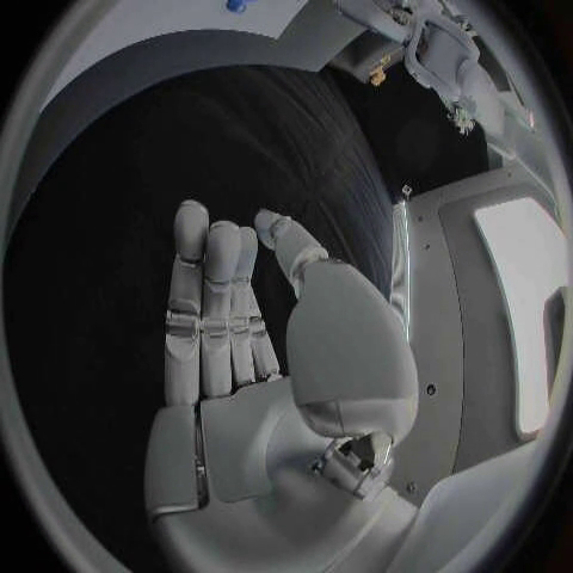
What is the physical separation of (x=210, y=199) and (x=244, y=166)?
0.769ft

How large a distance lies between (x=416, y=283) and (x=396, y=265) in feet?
1.268

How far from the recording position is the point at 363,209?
1.542 metres

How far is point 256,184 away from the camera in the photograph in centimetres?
72.9

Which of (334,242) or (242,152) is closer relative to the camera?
(242,152)

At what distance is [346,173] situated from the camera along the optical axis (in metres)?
1.349

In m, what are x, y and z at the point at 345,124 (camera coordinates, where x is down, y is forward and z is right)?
(-1.547, 1.473, 0.764)

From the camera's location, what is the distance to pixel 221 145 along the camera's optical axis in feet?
1.981

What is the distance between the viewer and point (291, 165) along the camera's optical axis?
88.9 centimetres

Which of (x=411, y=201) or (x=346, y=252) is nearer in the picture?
(x=346, y=252)

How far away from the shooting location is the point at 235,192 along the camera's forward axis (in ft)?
2.165

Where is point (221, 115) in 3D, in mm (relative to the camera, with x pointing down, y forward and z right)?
(-675, 592, -295)

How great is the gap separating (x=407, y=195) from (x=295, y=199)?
2.653 meters

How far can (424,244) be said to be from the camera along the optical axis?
5.873 feet

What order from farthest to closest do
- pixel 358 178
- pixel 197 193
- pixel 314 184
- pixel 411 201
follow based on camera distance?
1. pixel 411 201
2. pixel 358 178
3. pixel 314 184
4. pixel 197 193

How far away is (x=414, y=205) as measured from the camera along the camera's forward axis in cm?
206.2

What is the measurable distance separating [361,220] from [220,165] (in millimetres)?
1396

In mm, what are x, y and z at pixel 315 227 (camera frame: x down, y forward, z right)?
(-306, 1007, 221)

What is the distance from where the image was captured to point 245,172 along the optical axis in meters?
0.692

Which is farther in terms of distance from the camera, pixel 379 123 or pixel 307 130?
pixel 379 123

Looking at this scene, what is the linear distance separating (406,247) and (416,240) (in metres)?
0.184

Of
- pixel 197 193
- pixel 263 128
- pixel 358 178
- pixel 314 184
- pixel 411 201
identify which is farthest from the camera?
pixel 411 201

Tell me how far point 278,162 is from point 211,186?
0.433 metres
